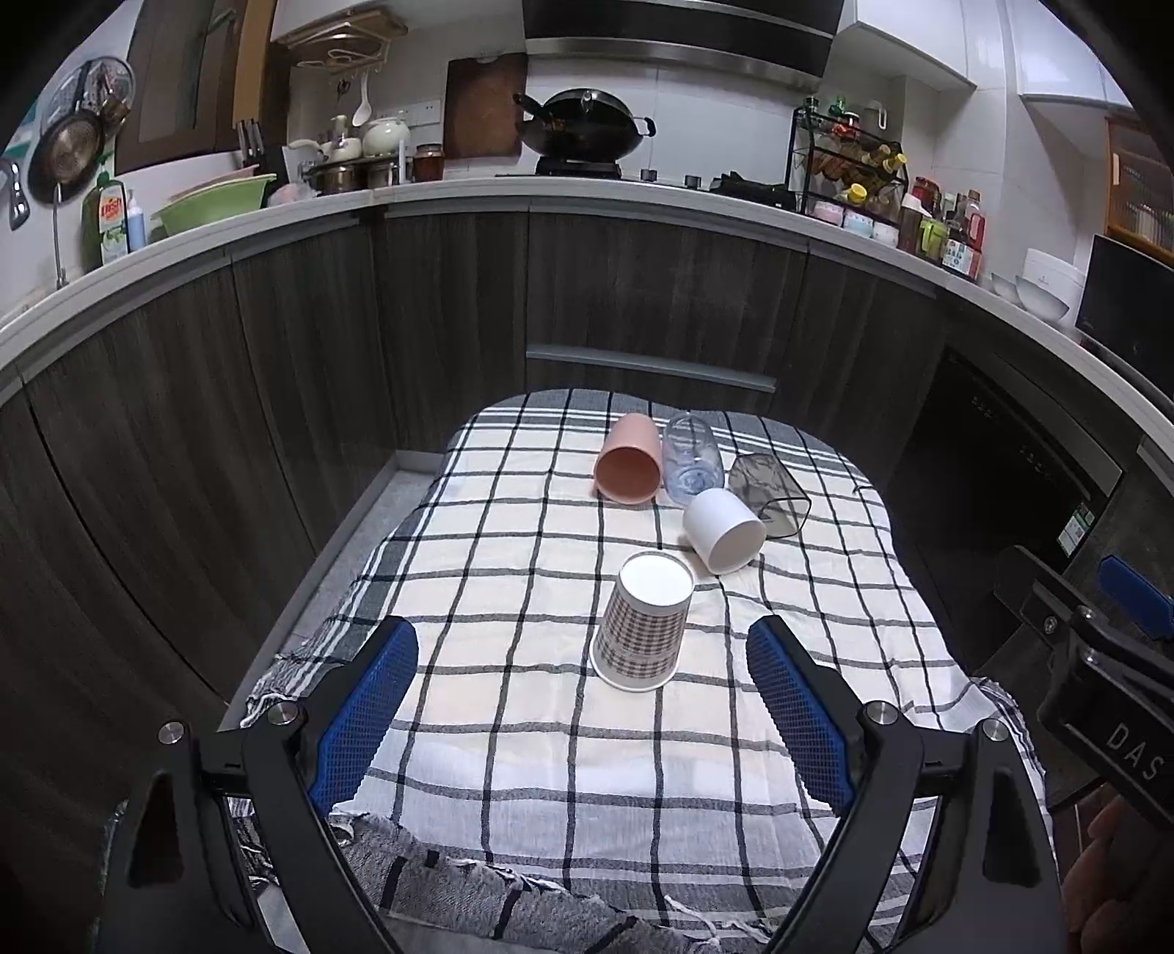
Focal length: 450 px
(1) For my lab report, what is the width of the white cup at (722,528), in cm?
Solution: 6.5 centimetres
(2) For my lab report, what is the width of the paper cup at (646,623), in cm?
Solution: 5.7 centimetres
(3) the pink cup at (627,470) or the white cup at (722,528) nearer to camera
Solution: the white cup
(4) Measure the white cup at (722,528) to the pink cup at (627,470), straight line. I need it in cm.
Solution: 14.2 centimetres
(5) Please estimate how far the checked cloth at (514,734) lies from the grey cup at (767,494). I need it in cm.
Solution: 36.5 centimetres
